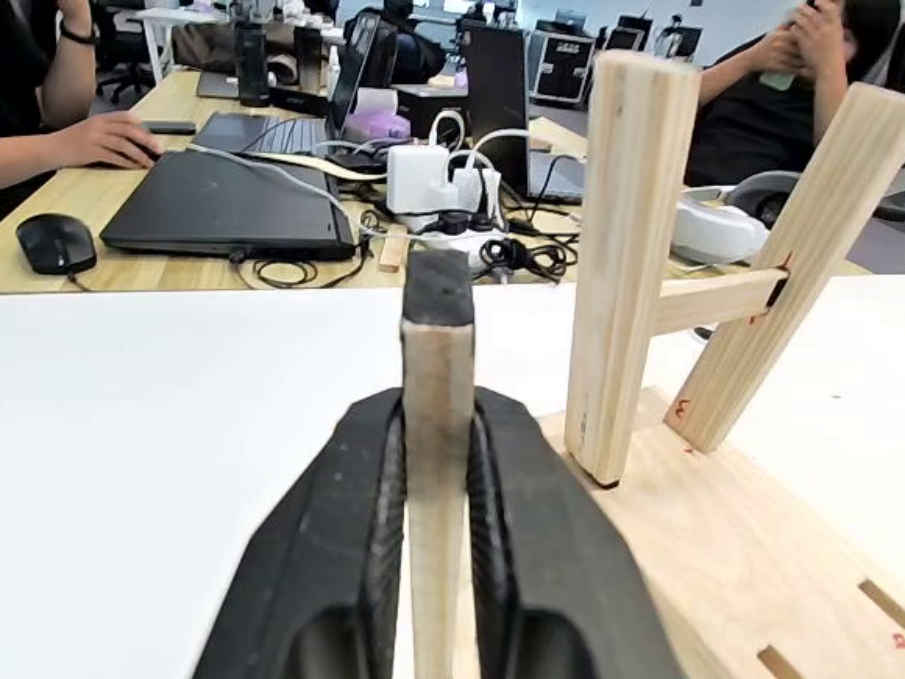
Based on the photo, the length of the wooden leg located at (x=645, y=94) is estimated at 204 mm.
The true width of the wooden leg located at (x=645, y=94) is 35 mm.
Comparing how far the wooden leg located at (x=645, y=94) and the laptop located at (x=495, y=50) are from the camera, the nearer is the wooden leg.
The wooden leg located at (x=645, y=94) lies at a distance from the laptop located at (x=495, y=50) of about 819 mm.
